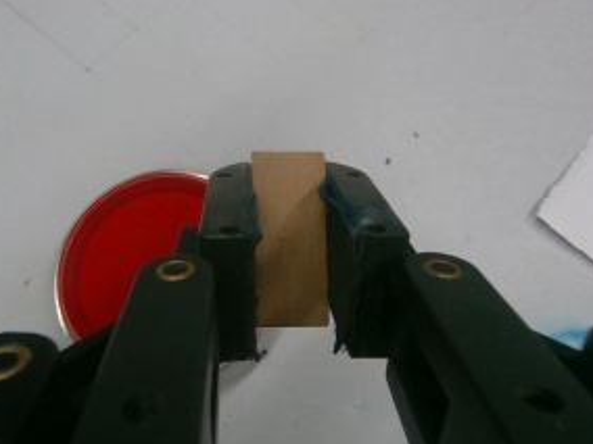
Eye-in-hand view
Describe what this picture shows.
A dark robot gripper holds a light brown wooden block above a white surface, with a round red object to the left and a piece of white paper at the right edge.
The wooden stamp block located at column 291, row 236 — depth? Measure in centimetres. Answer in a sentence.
The camera sees the wooden stamp block located at column 291, row 236 at a depth of 10.4 centimeters.
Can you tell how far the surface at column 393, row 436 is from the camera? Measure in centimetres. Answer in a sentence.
The distance between the lens and the surface at column 393, row 436 is 15.9 centimeters.
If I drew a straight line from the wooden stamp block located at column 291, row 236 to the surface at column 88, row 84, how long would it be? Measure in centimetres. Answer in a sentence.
The distance of the wooden stamp block located at column 291, row 236 from the surface at column 88, row 84 is about 14.3 centimeters.
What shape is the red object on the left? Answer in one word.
Round
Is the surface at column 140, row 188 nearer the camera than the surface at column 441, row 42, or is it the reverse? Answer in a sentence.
Of the surface at column 140, row 188 and the surface at column 441, row 42, nearest the camera position is the surface at column 140, row 188.
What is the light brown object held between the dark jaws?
It is a rectangular wooden block.
